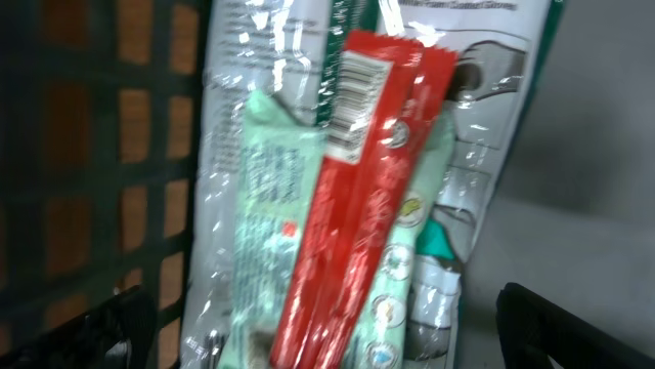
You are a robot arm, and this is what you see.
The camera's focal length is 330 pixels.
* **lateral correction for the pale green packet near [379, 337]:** Right by 19 millimetres
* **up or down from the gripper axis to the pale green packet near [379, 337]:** Down
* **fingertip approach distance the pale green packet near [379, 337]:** 14 millimetres
